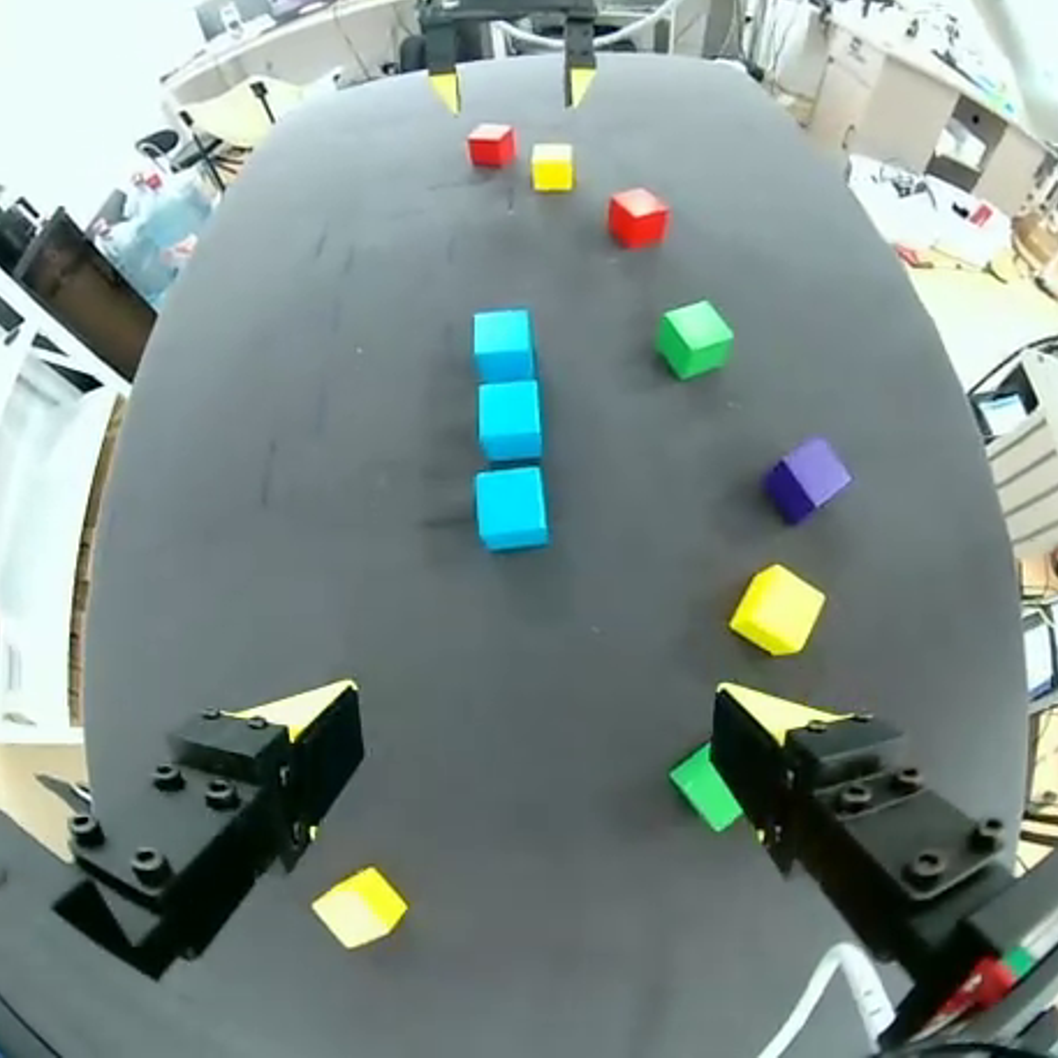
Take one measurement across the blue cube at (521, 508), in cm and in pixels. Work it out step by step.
True size ≈ 3.1 cm
Opposite edges: (478, 512), (545, 506)
Size in the image = √((545 - 478)² + (512 - 506)²) = 67 px
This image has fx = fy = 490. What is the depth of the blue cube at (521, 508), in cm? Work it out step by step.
Depth = focal length × true size / size in the image = 490 × 3.1 / 67 = 22.7 cm
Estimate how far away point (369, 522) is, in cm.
25.8
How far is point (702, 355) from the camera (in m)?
0.251
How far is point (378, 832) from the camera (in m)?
0.205
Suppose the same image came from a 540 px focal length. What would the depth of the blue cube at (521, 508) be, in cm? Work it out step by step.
Depth = focal length × true size / size in the image = 540 × 3.1 / 67 = 25.0 cm
